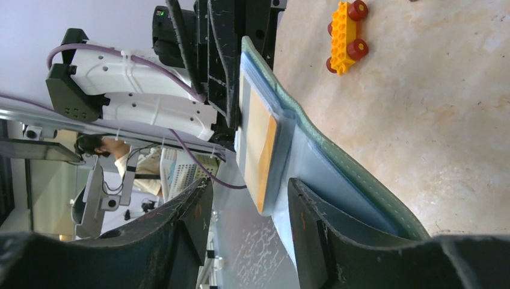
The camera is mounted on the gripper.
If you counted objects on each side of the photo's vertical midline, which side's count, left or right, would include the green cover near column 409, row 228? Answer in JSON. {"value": "right"}
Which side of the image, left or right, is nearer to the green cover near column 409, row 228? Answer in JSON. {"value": "right"}
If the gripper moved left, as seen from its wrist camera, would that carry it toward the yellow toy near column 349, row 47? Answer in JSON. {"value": "no"}
